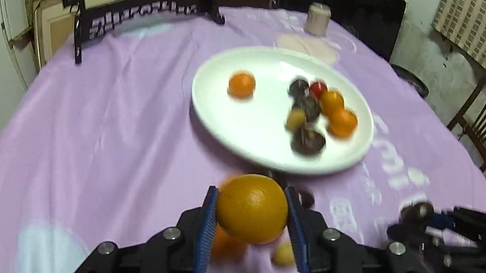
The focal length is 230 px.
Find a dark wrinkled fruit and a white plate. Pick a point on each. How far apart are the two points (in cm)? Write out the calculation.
Dark wrinkled fruit: pixel (308, 141), depth ≈ 25.0 cm
White plate: pixel (249, 126), depth ≈ 28.0 cm
Difference across the image ≈ 6.9 cm
Depth difference = 28.0 − 25.0 = 3.0 cm
Straight-line distance = √(difference across the image² + depth difference²) = √(6.9² + 3.0²) = 7.5 cm
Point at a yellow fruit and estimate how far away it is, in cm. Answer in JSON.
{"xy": [251, 203], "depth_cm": 9.8}
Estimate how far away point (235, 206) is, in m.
0.098
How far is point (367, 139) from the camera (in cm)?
26.1
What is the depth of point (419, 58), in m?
1.238
